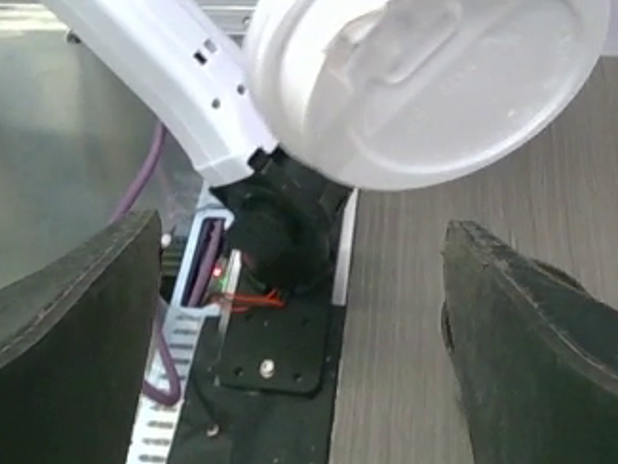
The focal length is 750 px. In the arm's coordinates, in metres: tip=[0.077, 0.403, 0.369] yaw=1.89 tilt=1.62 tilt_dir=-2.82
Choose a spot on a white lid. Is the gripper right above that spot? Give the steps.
White lid: pixel (430, 27)
Spot straight below the gripper: below the picture
Offset right in the picture ≈ 0.029 m
Offset up in the picture ≈ 0.037 m
Picture right, in the arm's axes = (cos(yaw), sin(yaw)) = (cos(1.89), sin(1.89)) = (-0.314, 0.949)
Picture up, in the arm's axes = (-sin(yaw), cos(yaw)) = (-0.949, -0.314)
Move = offset right × picture right + offset up × picture up = 0.029 × (-0.314, 0.949) + 0.037 × (-0.949, -0.314) = (-0.044, 0.016) m
Target = tip + move = (0.077, 0.403) + (-0.044, 0.016) = (0.033, 0.419) m
Distance to move = √((-0.044)² + 0.016²) = 0.047 m
Lined up (within 0.02 m)? 0.047 ≥ 0.02, so no
